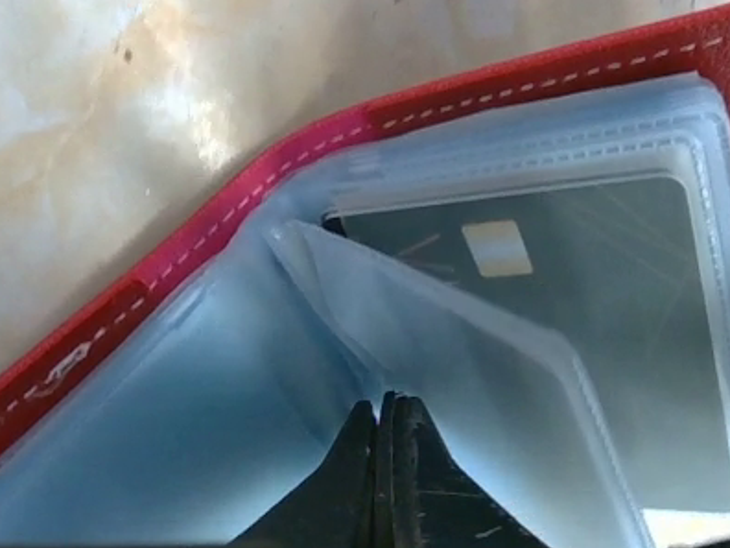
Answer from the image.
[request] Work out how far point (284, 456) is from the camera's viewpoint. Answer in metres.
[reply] It's about 0.131 m away.
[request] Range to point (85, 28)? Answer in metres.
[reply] Somewhere near 0.103 m.
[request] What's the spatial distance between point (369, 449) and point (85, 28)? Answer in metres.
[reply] My estimate is 0.068 m.
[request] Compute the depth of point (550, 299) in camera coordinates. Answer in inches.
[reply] 4.7 in from the camera.
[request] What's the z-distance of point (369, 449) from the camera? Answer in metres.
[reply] Looks like 0.116 m.
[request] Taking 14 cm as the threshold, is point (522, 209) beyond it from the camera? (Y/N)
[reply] N.
